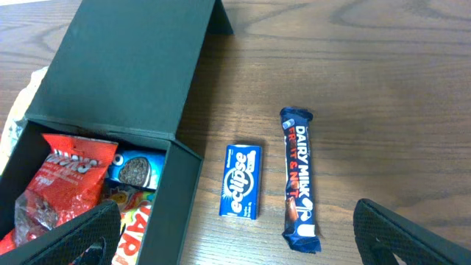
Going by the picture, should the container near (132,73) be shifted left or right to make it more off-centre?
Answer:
Left
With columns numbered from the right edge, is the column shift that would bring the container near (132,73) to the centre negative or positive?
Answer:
Negative
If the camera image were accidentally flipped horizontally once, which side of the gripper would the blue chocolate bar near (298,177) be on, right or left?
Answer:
Left
